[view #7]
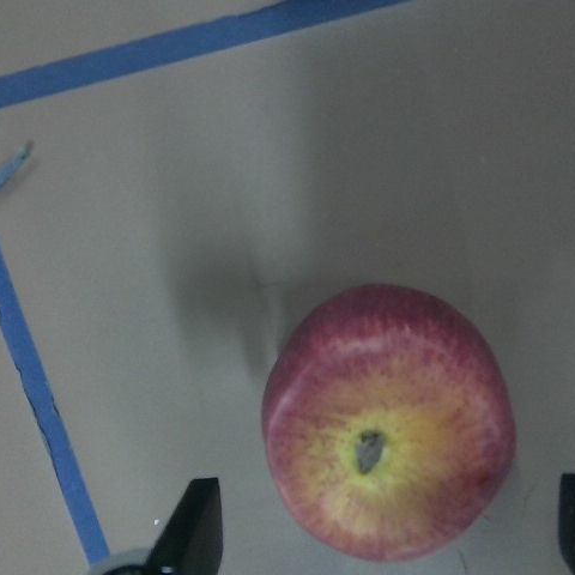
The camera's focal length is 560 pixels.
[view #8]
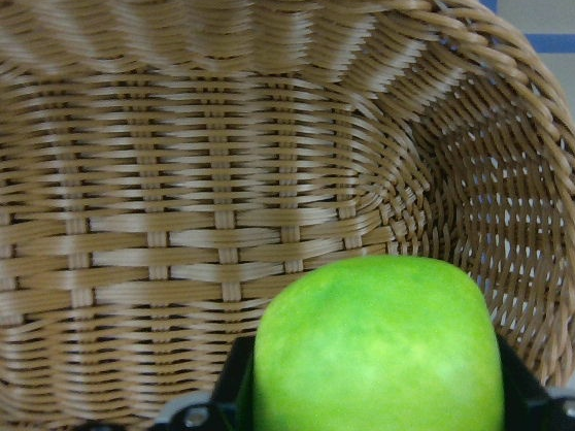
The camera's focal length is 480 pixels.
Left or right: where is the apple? Right
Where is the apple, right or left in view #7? Right
